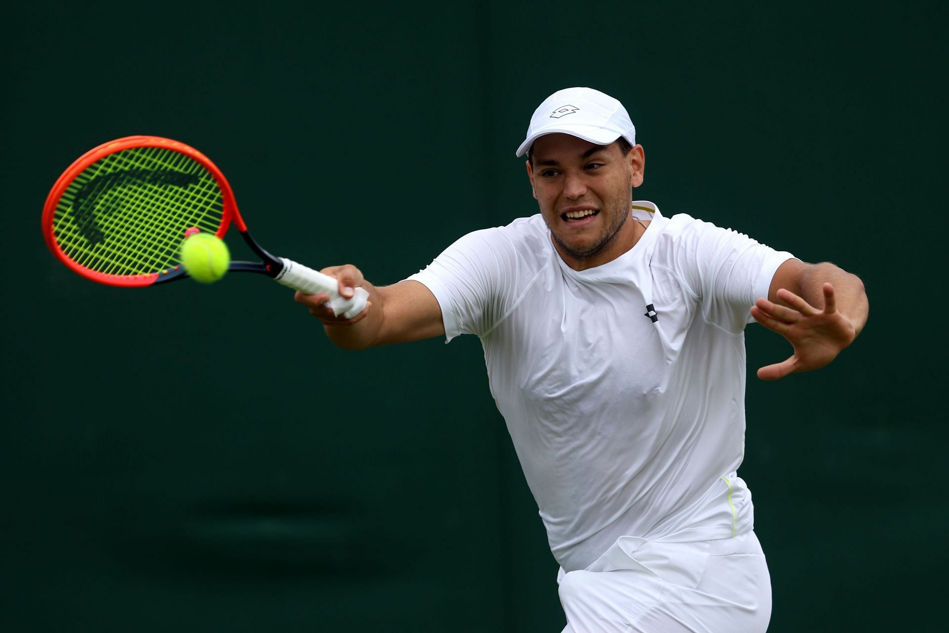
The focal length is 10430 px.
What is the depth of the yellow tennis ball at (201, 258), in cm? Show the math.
Opposite edges: (179, 255), (230, 255)
Actual size ≈ 8.7 cm
Size in pixels = 230 - 179 = 51 px
Depth = focal length * actual size / size in pixels = 10430 * 8.7 / 51 = 1779.2 cm
